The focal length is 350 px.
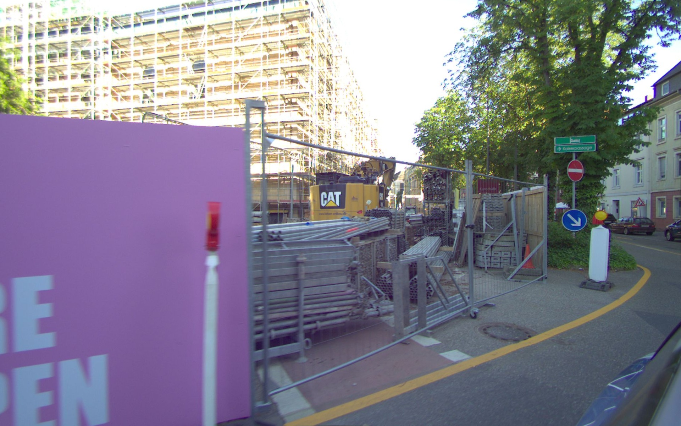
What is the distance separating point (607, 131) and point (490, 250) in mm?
5432

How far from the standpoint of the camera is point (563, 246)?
32.9ft

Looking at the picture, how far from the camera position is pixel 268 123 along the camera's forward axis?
8.30 ft

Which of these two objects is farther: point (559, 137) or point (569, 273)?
point (559, 137)

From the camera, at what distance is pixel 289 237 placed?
4.12 metres

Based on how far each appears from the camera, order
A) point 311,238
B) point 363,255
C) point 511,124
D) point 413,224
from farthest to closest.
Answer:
point 511,124, point 413,224, point 363,255, point 311,238

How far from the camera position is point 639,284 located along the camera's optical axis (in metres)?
7.28

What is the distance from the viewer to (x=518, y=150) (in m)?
24.8

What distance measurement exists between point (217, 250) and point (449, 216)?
1203 cm

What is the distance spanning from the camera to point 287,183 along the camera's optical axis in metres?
28.5

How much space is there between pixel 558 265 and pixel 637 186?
35370 mm

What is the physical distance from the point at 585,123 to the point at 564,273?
4.95 m

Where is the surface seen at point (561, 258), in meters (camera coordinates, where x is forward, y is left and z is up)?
(9.64, -6.17, -1.30)

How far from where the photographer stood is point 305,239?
12.7 ft

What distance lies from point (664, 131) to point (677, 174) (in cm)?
441

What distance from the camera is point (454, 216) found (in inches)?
471

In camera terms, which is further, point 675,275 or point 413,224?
point 413,224

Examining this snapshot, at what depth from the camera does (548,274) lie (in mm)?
8121

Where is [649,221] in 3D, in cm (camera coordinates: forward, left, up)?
(2737, -2441, -92)

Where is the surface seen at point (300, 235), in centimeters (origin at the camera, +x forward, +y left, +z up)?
(439, 44, -32)

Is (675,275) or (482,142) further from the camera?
(482,142)

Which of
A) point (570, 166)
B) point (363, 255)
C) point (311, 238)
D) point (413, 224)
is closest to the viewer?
point (311, 238)

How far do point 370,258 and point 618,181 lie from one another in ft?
147
